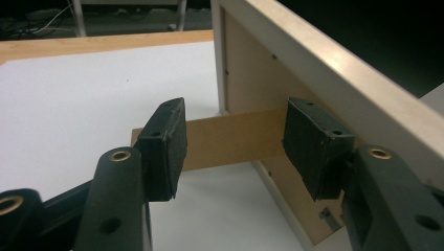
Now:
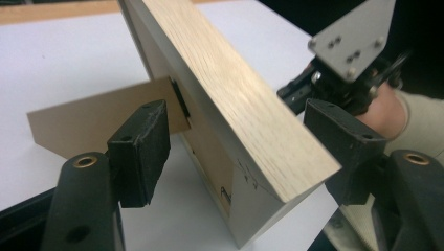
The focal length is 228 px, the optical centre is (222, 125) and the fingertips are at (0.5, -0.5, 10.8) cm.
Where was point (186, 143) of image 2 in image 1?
[262, 167]
